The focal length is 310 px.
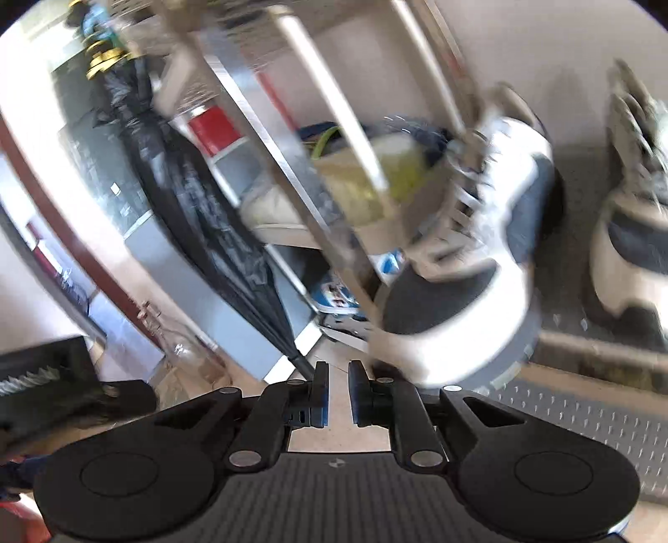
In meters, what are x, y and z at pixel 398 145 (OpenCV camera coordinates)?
(0.056, -0.139, 0.274)

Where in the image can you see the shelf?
(585, 401)

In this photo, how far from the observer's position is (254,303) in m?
0.488

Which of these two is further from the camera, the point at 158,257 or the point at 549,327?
the point at 158,257

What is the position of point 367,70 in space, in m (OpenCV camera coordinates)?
(0.038, -0.304, 0.351)

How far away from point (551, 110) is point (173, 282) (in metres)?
0.606

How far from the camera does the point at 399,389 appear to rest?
8.9 cm

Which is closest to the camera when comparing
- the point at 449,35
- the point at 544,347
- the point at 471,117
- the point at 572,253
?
the point at 544,347

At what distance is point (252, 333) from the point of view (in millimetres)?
591

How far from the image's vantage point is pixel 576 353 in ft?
0.397

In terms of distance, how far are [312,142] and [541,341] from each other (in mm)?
402

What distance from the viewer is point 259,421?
68 mm

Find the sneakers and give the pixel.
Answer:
(471,259)

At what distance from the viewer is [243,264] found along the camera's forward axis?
44.8cm

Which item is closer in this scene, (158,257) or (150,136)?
(150,136)

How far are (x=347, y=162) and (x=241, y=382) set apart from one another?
635 mm

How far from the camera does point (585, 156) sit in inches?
9.09

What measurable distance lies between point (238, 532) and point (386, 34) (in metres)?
0.444

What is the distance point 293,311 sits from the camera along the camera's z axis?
2.088ft
